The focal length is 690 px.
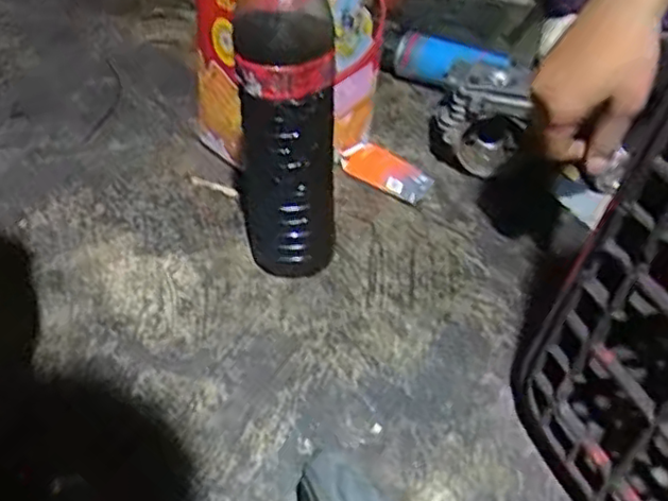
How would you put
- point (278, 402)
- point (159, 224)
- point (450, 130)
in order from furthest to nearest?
point (450, 130)
point (159, 224)
point (278, 402)

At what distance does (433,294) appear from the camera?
26.31 inches

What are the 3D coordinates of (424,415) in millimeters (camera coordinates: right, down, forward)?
(73, 133, 556)

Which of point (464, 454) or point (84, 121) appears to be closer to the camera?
point (464, 454)

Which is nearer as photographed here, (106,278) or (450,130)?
(106,278)

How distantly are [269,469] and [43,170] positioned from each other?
0.474 meters

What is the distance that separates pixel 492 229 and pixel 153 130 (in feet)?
1.446

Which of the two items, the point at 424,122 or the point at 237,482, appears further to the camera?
the point at 424,122

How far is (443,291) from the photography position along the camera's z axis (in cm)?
67.5

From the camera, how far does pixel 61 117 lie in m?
0.872

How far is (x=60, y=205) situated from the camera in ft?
2.398

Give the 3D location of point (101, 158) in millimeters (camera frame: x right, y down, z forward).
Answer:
(-275, -109, 818)

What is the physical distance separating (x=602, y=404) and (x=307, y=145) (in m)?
0.320

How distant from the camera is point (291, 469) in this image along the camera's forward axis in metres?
0.519

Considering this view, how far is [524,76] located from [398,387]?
1.539ft

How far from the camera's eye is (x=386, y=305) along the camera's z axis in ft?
2.124

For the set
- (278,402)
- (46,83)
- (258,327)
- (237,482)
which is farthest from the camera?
(46,83)

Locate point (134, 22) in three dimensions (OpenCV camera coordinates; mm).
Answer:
(-323, -368, 1119)

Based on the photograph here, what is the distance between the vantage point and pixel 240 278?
2.216 feet

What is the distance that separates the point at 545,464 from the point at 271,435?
0.690ft

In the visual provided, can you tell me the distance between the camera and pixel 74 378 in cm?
56.4

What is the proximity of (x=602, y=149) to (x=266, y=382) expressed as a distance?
13.91 inches

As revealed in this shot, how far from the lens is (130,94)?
36.50 inches
